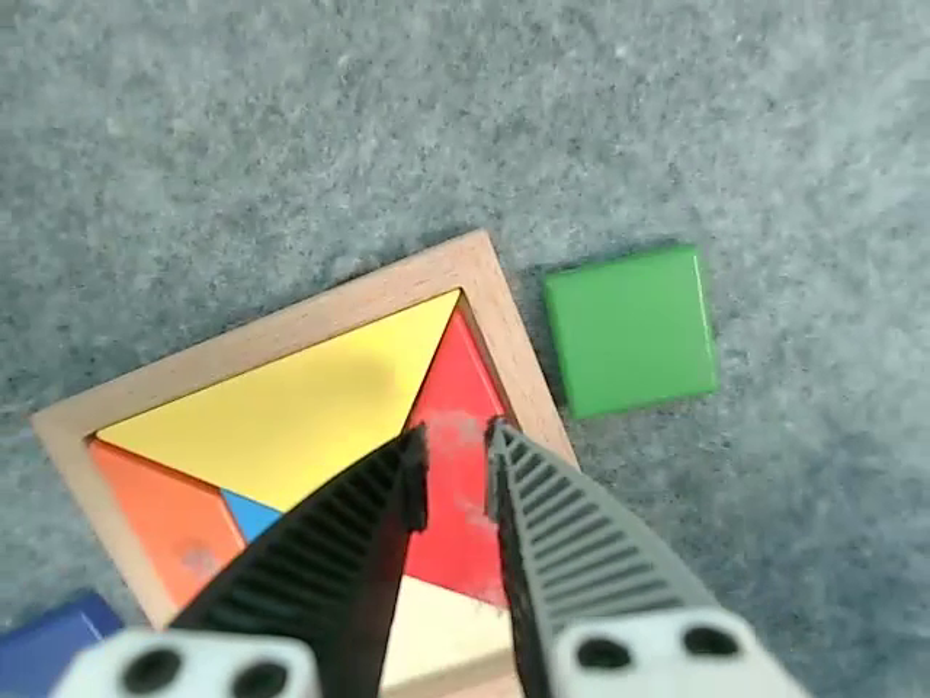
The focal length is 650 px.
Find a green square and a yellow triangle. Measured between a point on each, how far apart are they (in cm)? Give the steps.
Green square: at (629, 329), depth: about 15.2 cm
Yellow triangle: at (300, 410), depth: about 15.9 cm
Gap across the image: about 8.1 cm
Depth gap = 15.9 - 15.2 = 0.7 cm
Distance = sqrt(gap across the image^2 + depth gap^2) = sqrt(8.1^2 + 0.7^2) = 8.1 cm
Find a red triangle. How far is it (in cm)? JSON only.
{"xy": [461, 509], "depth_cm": 16.1}
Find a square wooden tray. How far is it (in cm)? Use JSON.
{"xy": [503, 314], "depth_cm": 15.3}
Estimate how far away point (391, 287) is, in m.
0.152
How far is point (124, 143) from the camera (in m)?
0.155
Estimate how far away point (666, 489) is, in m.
0.171
